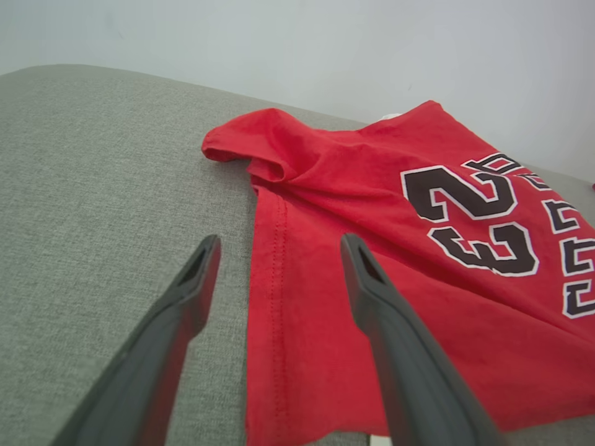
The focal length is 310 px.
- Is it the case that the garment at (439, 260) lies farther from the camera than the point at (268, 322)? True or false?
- true
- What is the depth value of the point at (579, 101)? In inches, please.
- 22.7 inches
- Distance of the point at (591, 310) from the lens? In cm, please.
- 18.9 centimetres
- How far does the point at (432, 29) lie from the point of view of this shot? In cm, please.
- 49.1 centimetres
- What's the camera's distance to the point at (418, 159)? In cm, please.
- 23.2 centimetres
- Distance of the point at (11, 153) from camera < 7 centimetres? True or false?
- false
